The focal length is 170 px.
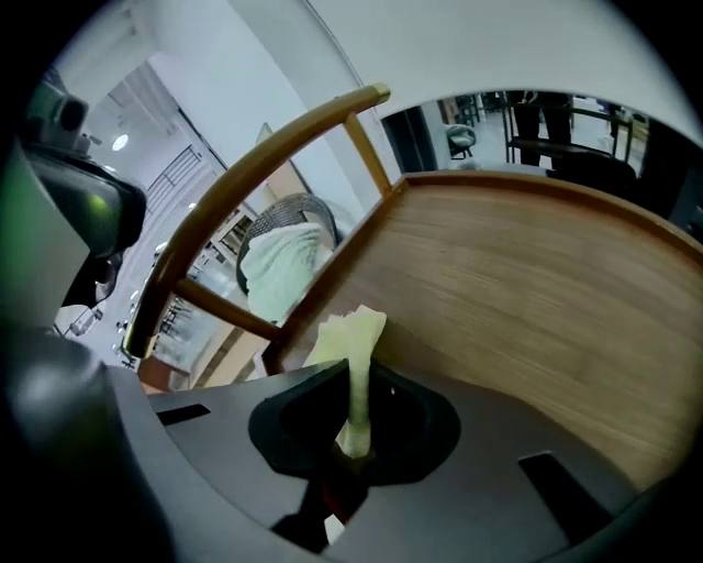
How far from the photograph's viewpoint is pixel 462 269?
113 mm

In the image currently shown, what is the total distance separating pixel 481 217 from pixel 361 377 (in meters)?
0.165

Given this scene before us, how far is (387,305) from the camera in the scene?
13.0 cm

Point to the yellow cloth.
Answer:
(352,351)

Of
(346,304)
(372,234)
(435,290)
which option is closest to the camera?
(435,290)

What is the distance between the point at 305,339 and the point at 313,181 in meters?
0.726

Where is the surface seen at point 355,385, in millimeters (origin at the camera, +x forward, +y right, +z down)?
(97, -1, 68)

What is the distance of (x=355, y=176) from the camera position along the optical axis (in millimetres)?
494

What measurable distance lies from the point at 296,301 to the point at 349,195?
0.499m

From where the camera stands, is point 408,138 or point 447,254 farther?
point 408,138

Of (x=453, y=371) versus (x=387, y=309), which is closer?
(x=453, y=371)

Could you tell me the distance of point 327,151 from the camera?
0.425 metres

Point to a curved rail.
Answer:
(242, 173)

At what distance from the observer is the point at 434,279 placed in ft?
0.398

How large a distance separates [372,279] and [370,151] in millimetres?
153

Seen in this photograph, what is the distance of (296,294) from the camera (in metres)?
0.484

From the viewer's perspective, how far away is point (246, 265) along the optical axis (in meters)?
0.620

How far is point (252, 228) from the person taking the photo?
2.459ft

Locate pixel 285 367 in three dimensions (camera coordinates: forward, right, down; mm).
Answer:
(145, -71, 87)
